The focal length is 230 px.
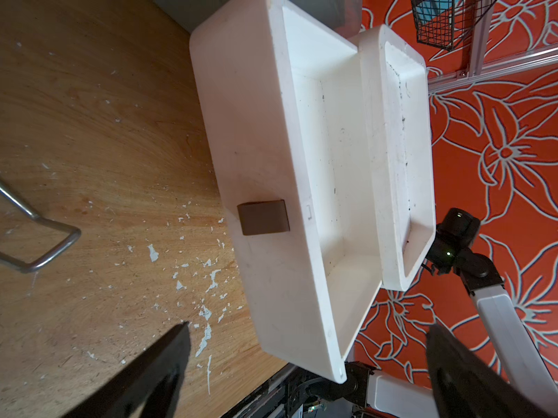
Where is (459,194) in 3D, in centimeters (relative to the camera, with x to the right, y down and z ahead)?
(54.7, -4.0, 65.2)

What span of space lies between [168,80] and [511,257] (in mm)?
855

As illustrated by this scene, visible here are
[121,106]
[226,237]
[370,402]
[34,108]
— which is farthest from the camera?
[370,402]

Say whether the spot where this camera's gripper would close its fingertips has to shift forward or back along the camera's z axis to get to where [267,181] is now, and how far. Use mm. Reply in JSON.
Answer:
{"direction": "forward", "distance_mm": 61}

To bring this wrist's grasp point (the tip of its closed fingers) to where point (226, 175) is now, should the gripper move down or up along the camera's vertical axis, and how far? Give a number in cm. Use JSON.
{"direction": "up", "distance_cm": 7.2}

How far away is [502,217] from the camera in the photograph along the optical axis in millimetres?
586

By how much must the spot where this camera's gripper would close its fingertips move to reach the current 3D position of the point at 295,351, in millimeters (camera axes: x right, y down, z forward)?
(3, 58, 93)

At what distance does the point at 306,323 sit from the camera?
0.171m

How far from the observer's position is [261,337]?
0.211 meters

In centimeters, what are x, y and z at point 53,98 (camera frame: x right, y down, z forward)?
(-19.9, -9.3, 22.9)

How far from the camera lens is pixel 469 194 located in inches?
25.00

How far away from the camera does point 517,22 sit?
485 millimetres

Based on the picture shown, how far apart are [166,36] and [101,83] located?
0.106m

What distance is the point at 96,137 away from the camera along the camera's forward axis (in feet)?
0.831

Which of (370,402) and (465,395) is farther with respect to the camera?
(370,402)

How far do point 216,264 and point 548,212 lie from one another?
804 mm

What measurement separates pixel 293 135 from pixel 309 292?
9.8 centimetres

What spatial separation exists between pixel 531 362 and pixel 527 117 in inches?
23.02

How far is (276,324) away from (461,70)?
2.841 ft

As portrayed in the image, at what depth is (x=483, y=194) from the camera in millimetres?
614

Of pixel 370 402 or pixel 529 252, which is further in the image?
pixel 529 252

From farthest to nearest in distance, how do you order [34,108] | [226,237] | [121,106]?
[226,237] > [121,106] > [34,108]

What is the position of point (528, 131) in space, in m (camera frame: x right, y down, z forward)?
(0.683, -0.200, 0.563)

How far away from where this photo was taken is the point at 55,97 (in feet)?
0.757

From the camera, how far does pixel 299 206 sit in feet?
0.478

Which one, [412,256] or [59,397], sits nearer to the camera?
[59,397]

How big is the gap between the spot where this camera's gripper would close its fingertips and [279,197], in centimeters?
8.1
